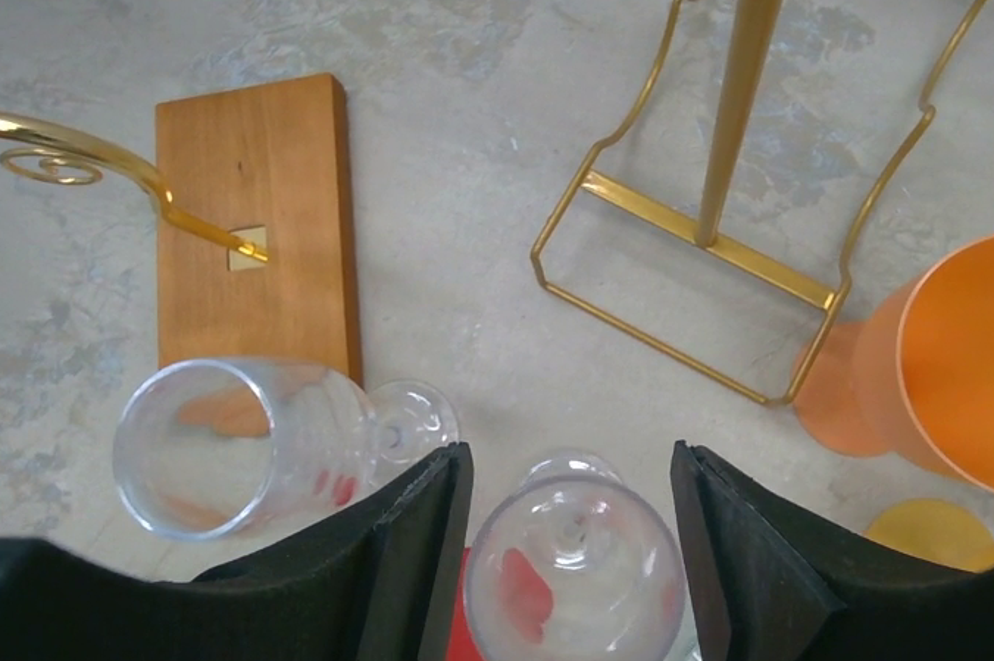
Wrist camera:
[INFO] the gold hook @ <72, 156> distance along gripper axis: 13 centimetres
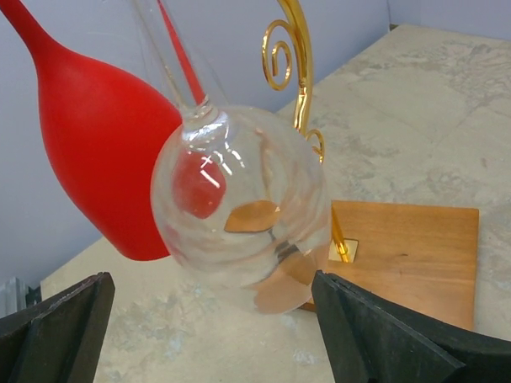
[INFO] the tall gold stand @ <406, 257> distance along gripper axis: 10 centimetres
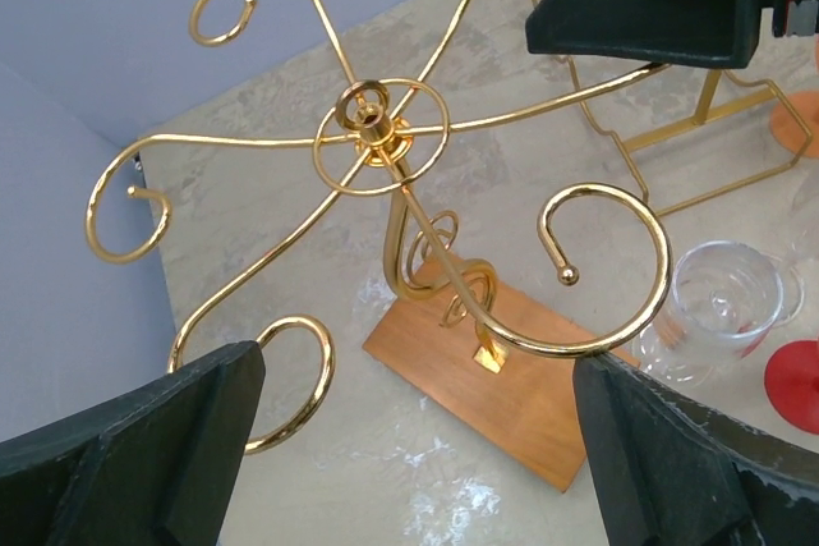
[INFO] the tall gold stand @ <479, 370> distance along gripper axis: 15 centimetres
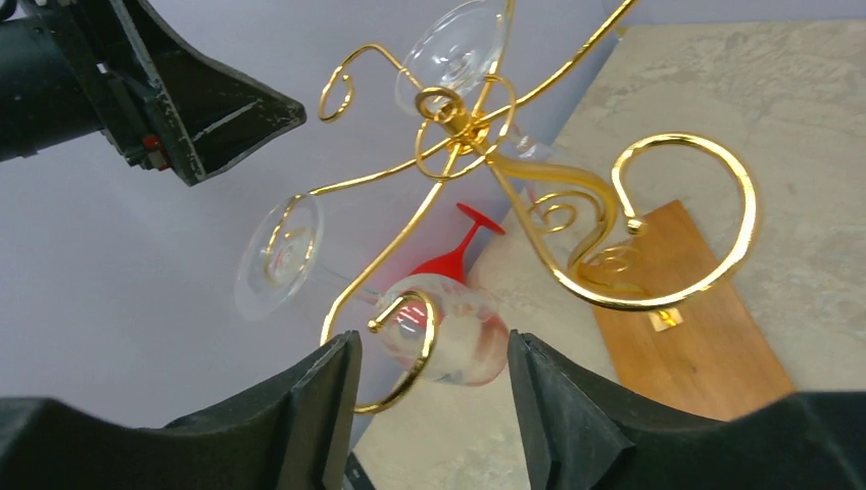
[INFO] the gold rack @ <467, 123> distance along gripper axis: 9 centimetres
